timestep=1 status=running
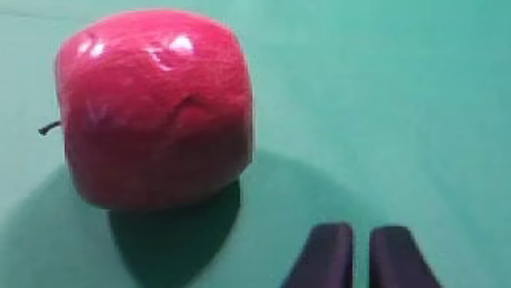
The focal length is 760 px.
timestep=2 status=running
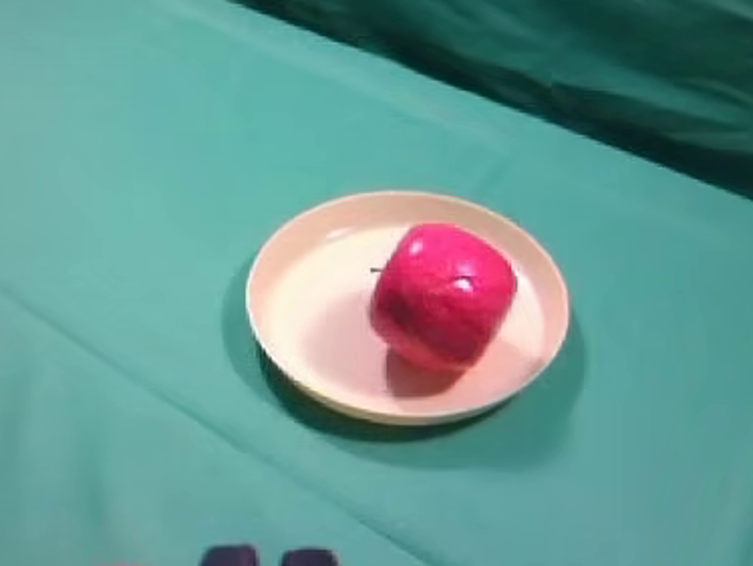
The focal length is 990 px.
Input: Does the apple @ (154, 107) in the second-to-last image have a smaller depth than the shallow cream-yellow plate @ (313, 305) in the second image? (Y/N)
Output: Y
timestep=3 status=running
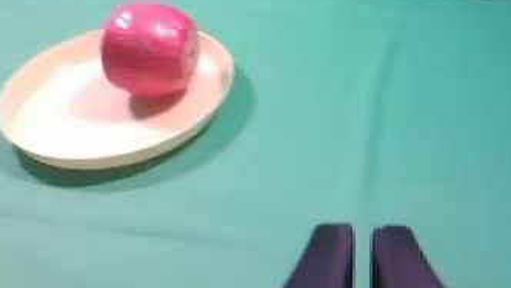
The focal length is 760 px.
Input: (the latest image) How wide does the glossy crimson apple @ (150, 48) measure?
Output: 71 mm
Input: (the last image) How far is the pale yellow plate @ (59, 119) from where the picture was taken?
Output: 613 mm
